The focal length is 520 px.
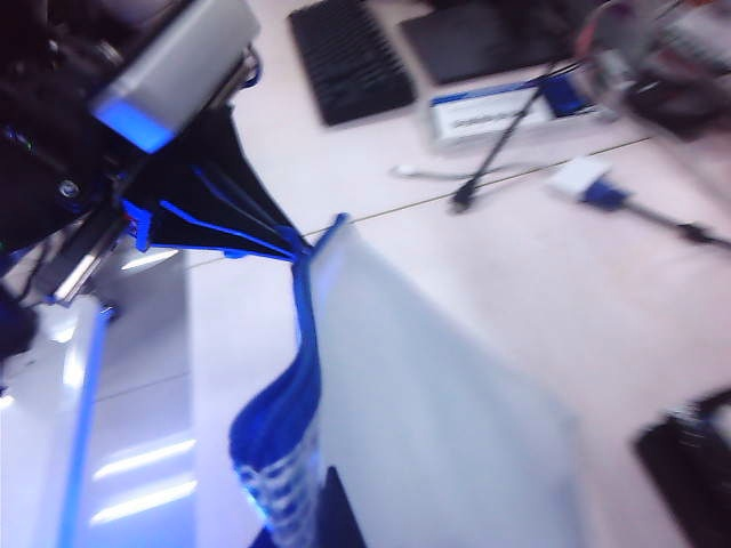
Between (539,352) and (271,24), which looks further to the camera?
(271,24)

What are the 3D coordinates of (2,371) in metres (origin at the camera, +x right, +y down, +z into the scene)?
(-0.358, 0.096, 0.504)

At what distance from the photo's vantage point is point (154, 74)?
16.6cm

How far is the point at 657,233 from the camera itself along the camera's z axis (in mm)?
509

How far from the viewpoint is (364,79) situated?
2.374ft

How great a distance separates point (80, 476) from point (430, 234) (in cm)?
38.9

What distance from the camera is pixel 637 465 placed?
1.209ft

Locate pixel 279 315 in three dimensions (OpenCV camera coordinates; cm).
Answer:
(-9.0, 4.2, 50.3)

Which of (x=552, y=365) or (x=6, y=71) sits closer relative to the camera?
(x=6, y=71)

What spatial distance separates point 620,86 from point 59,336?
697mm

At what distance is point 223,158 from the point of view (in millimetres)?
256

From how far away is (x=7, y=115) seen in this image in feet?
0.721

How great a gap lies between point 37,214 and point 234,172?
0.090 m

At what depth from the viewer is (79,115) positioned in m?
0.224

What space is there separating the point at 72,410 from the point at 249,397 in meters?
0.164

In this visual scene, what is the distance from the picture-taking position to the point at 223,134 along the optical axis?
0.834 feet

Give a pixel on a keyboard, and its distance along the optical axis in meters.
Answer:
[348, 56], 0.773 meters
